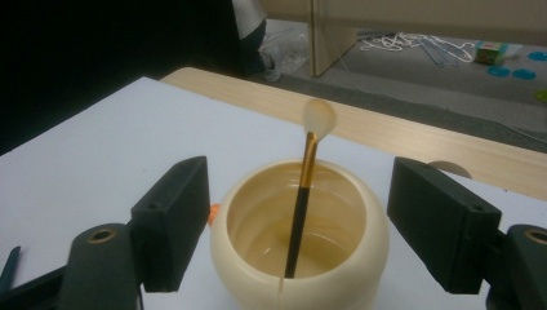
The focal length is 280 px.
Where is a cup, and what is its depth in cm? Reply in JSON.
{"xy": [334, 213], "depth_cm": 21.4}
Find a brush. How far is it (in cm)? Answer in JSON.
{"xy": [320, 115], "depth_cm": 17.1}
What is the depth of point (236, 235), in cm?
18.7
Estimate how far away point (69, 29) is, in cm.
92.5
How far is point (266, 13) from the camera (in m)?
1.76
